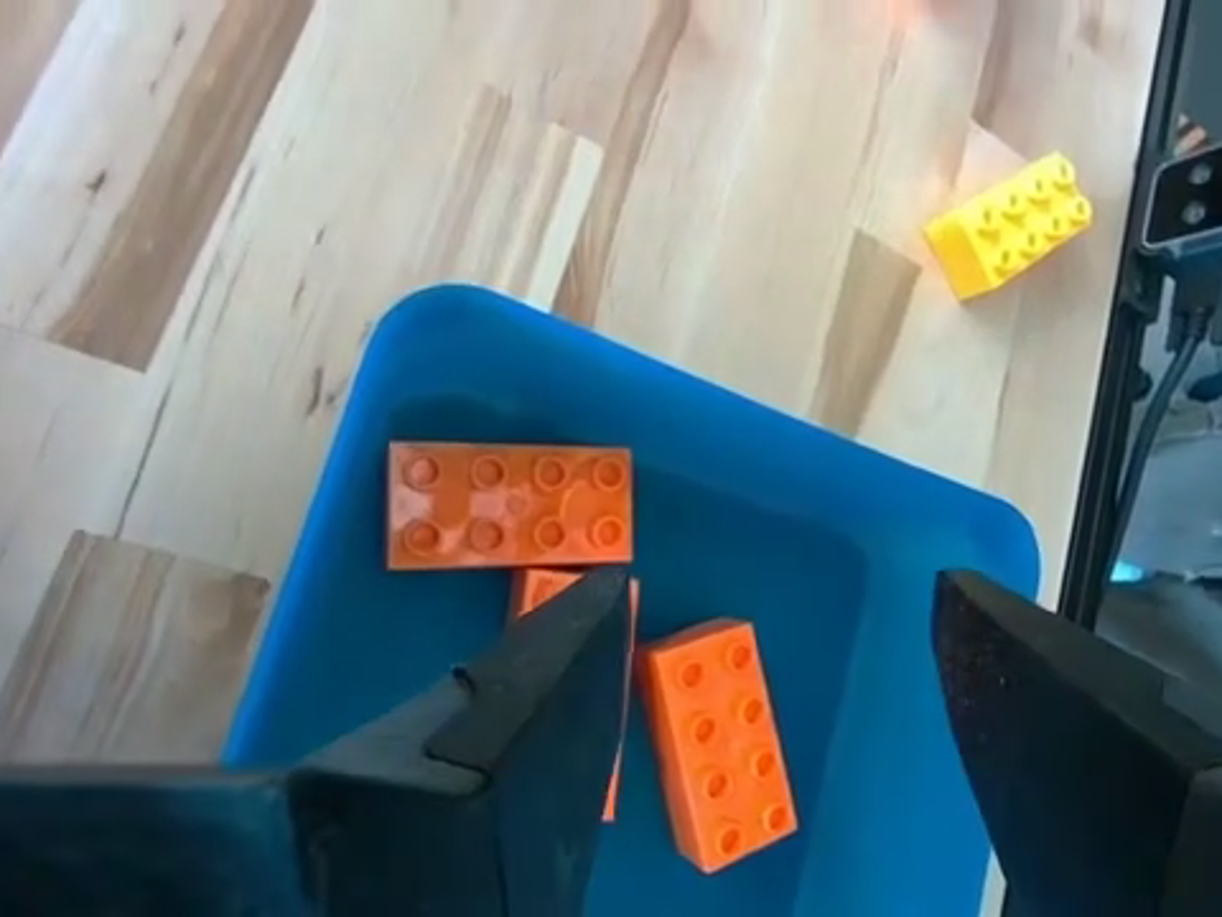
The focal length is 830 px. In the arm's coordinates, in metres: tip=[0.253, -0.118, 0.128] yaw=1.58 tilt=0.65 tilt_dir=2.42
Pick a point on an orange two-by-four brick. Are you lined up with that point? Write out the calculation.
Orange two-by-four brick: at (729, 801)
Where the gripper would land if lowered vertically: (534, 586)
Offset right in the picture ≈ 0.050 m
Offset up in the picture ≈ -0.060 m
Picture right, in the arm's axes = (cos(yaw), sin(yaw)) = (cos(1.58), sin(1.58)) = (-0.009, 1.000)
Picture up, in the arm's axes = (-sin(yaw), cos(yaw)) = (-1.000, -0.009)
Move = offset right × picture right + offset up × picture up = 0.050 × (-0.009, 1.000) + (-0.060) × (-1.000, -0.009) = (0.060, 0.051) m
New position = tip + move = (0.253, -0.118) + (0.060, 0.051) = (0.313, -0.067) m
Length of the move = √(0.060² + 0.051²) = 0.079 m
Lined up (within 0.02 m)? 0.079 ≥ 0.02, so no
